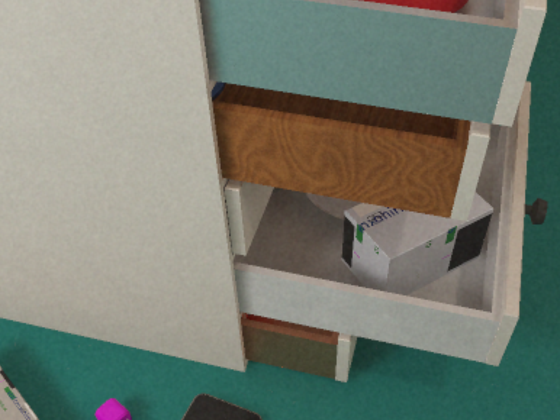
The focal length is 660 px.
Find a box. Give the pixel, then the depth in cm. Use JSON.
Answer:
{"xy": [409, 245], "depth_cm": 59.1}

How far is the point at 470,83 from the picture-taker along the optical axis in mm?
396

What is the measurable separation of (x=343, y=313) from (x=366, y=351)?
5.37 inches

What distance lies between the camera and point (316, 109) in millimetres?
565

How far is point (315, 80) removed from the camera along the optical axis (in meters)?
0.43

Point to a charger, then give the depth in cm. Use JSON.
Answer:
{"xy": [115, 417], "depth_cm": 63.9}

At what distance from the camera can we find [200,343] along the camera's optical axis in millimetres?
681

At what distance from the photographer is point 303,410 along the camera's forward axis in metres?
0.67

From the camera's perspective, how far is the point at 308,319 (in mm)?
617

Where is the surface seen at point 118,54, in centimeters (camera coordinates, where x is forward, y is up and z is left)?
(44.1, 10.0, 10.4)

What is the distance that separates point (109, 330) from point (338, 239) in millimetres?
265

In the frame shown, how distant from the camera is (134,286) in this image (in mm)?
636

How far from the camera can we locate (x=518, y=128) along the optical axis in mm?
698

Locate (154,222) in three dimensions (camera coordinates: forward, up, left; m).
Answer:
(0.557, -0.011, 0.104)
